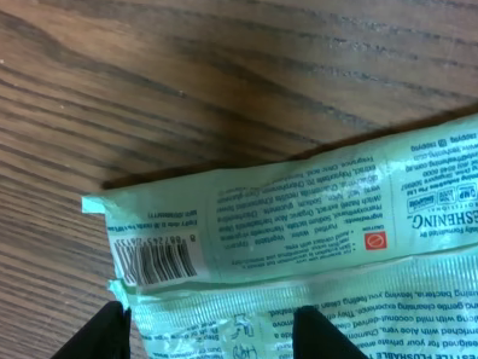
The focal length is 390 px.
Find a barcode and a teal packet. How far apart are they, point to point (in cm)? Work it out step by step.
Barcode: pixel (155, 259), depth ≈ 10.6 cm
Teal packet: pixel (401, 231), depth ≈ 9.8 cm
Difference in the image plane ≈ 6.4 cm
Depth difference = 10.6 - 9.8 = 0.8 cm
Distance = √(difference in the image plane² + depth difference²) = √(6.4² + 0.8²) = 6.4 cm
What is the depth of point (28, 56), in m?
0.12
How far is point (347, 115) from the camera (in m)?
0.11
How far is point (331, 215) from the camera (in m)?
0.10
